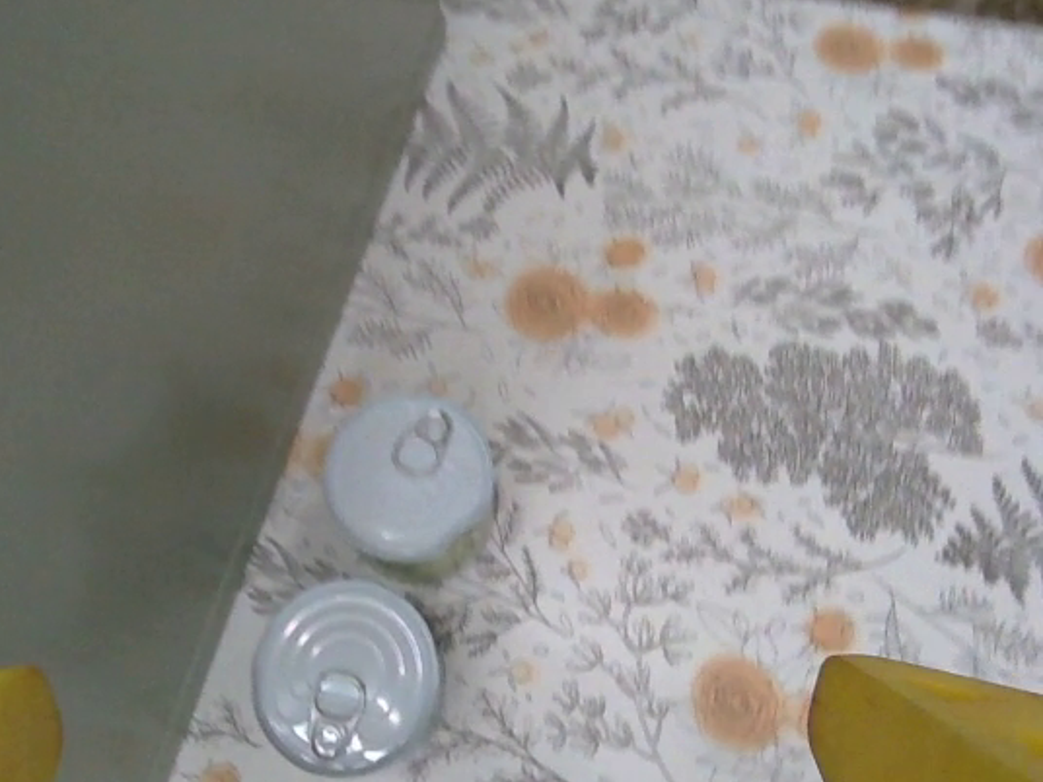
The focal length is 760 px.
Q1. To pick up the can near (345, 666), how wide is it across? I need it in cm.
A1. 7.4 cm.

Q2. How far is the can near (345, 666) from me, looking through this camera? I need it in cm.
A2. 29.9 cm.

